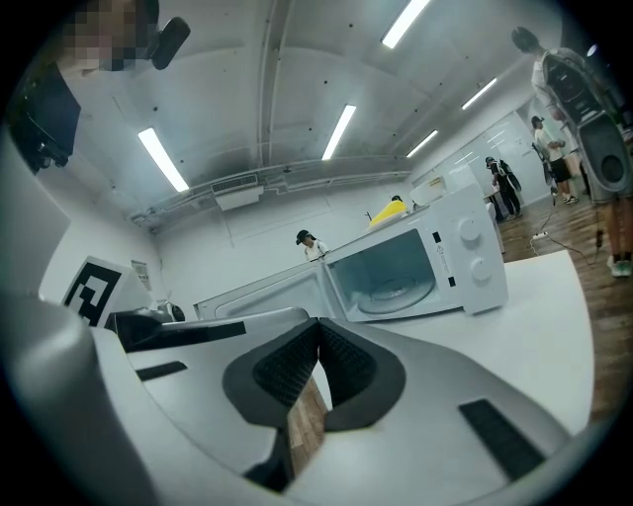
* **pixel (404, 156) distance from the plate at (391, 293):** 18.9 ft
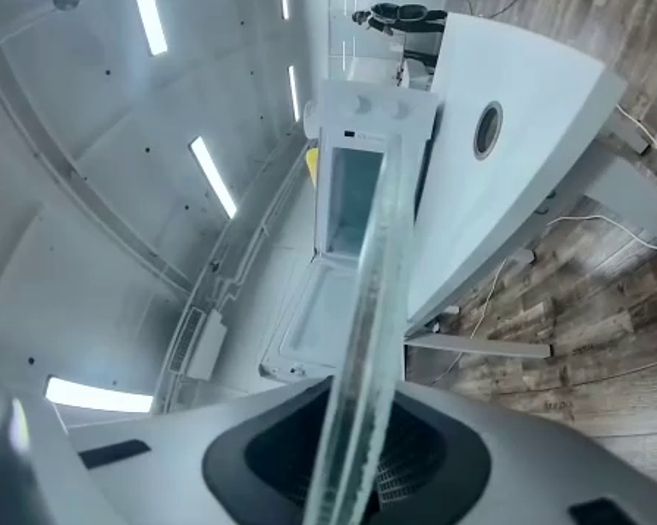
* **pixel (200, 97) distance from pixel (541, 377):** 14.8 ft
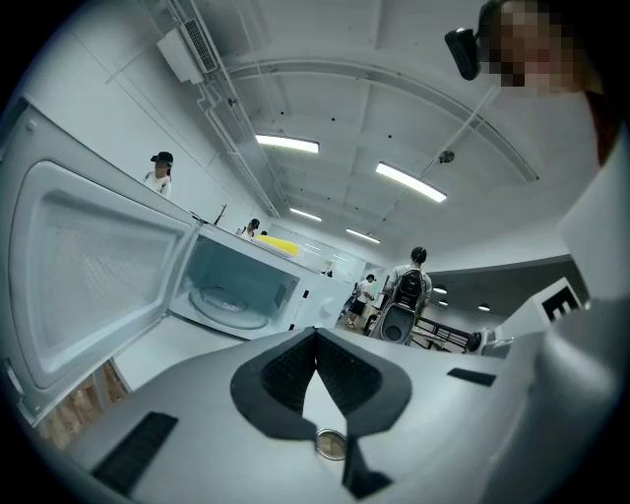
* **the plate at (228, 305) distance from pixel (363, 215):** 16.1 ft
